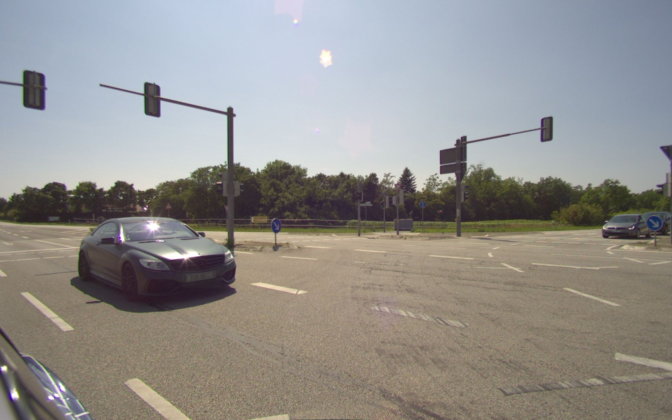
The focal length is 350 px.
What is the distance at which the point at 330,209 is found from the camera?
243 feet

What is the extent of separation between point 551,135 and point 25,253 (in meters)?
26.8

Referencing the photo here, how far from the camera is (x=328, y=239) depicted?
1971 cm

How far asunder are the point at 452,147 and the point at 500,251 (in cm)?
1252

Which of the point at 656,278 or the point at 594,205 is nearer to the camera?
the point at 656,278

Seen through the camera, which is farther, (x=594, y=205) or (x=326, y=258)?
(x=594, y=205)

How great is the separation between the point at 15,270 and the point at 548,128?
80.9ft

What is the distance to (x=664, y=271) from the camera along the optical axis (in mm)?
7961

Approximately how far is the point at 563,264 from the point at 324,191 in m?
66.9

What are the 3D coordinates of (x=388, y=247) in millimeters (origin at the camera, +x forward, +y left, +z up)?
(14301, -2367, -1555)

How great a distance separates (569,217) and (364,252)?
51.3 m

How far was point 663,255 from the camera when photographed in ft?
37.0

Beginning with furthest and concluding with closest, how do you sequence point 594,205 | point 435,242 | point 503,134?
point 594,205 > point 503,134 > point 435,242

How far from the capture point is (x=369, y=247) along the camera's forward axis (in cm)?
1451

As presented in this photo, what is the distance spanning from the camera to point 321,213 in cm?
7299

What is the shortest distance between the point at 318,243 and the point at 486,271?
32.8 feet

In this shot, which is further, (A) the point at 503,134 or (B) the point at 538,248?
(A) the point at 503,134

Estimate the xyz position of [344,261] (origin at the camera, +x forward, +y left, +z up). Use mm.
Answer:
(10304, -393, -1524)

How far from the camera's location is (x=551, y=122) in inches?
786

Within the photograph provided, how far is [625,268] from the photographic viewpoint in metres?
8.37

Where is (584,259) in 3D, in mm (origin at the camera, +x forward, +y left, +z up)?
(10262, -7447, -1442)

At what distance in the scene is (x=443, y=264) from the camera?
9.41m

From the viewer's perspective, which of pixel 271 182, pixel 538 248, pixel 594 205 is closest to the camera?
pixel 538 248
